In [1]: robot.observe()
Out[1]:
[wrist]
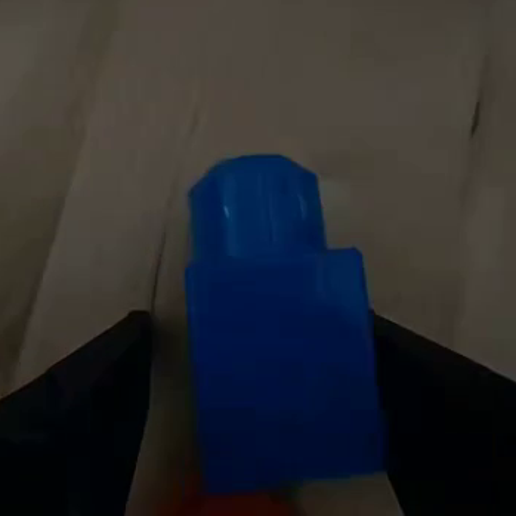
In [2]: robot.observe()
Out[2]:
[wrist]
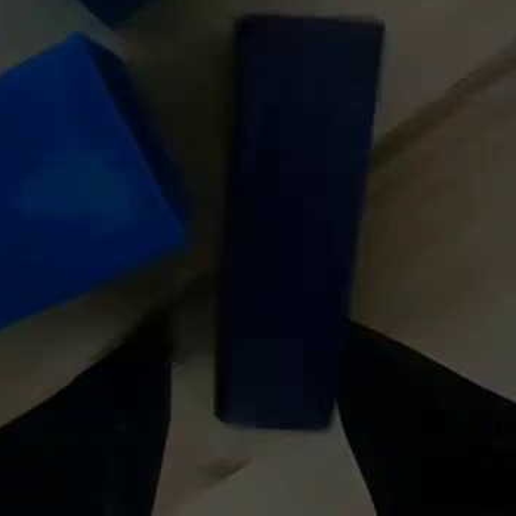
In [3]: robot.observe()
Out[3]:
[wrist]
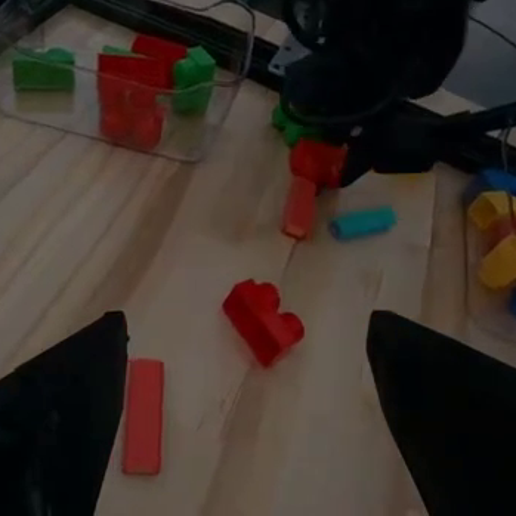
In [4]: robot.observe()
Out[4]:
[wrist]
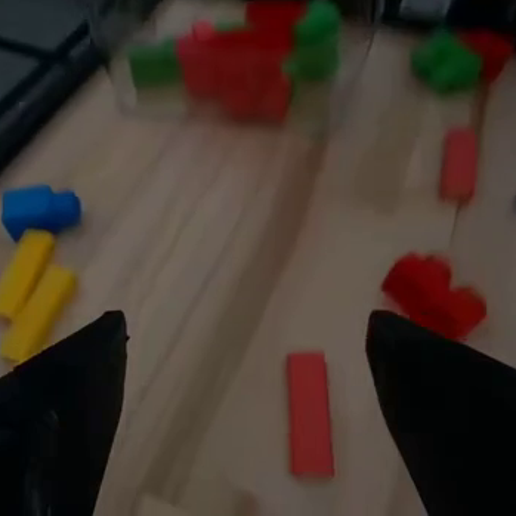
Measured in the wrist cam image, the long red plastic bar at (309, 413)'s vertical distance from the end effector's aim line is 139 mm down.
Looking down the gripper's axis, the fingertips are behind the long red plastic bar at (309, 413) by 149 mm.
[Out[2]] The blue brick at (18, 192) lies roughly 64 mm from the fingertips.
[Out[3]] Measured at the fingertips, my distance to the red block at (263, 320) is 263 mm.
